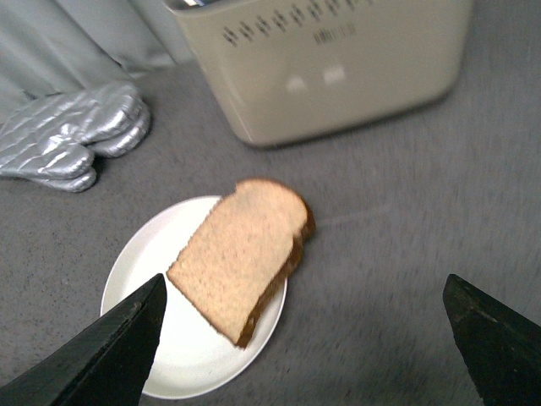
Planning a pinch grasp on the bread: how wide is it?

I'd estimate 13.3 cm.

What distance separates the bread from the camera?

The bread sits about 29.8 cm away.

